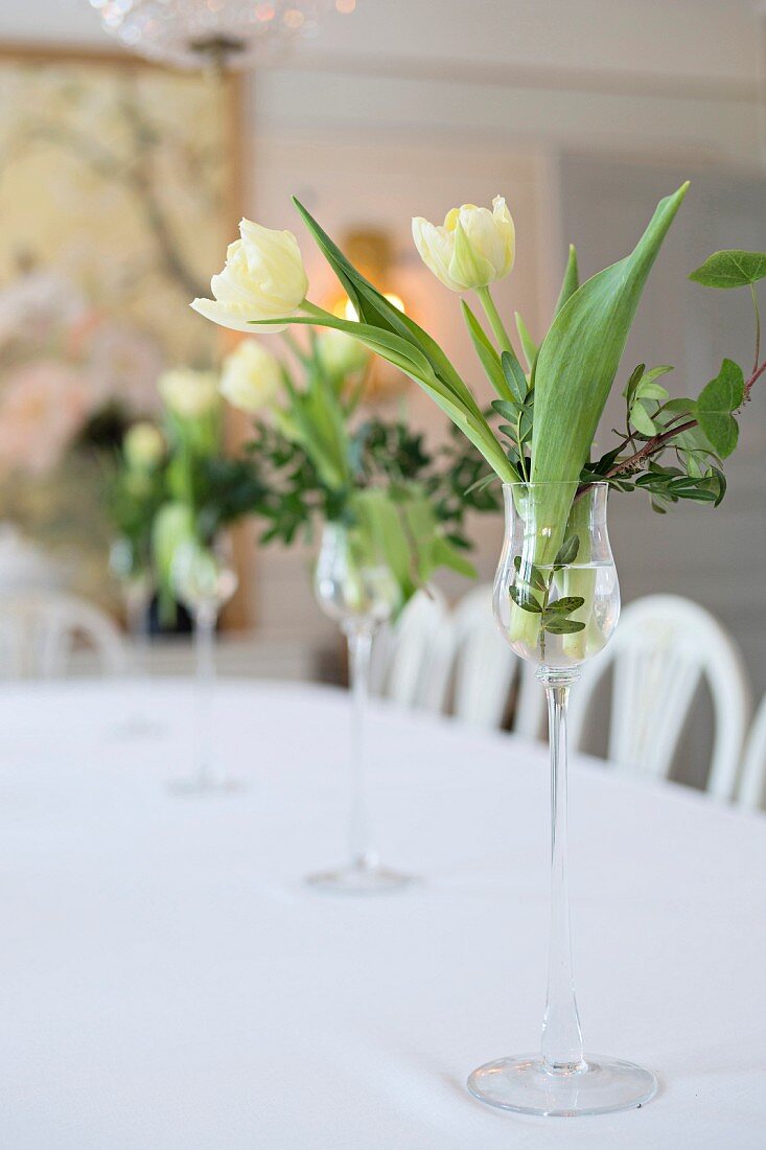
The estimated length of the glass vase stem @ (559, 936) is 8 inches.
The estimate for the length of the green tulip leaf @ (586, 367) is 8 inches.
